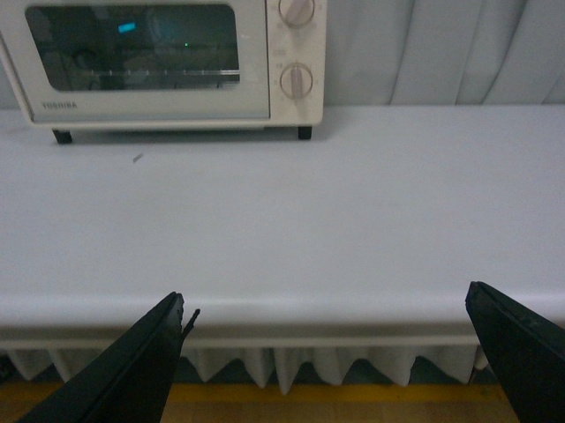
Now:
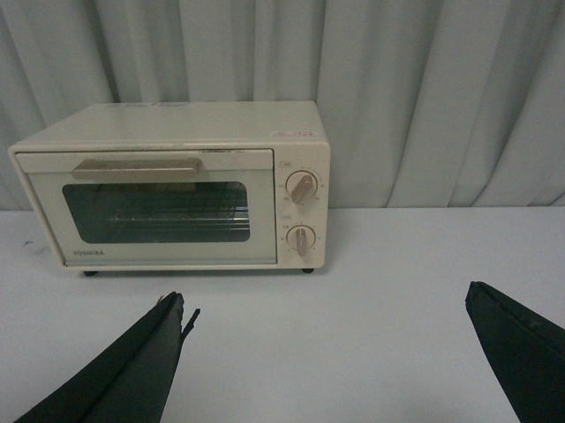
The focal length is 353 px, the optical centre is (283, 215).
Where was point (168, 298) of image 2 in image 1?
on the gripper
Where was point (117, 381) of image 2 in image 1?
on the gripper
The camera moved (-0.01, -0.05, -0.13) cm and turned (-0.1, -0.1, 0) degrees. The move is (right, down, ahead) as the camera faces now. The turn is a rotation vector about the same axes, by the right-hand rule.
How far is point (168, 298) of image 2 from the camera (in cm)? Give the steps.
Match in image 1: it moves with the camera, so can't triangulate
Depth ≈ 9.6 cm
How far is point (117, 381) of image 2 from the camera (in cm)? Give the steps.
Match in image 1: it moves with the camera, so can't triangulate
Depth ≈ 7.2 cm
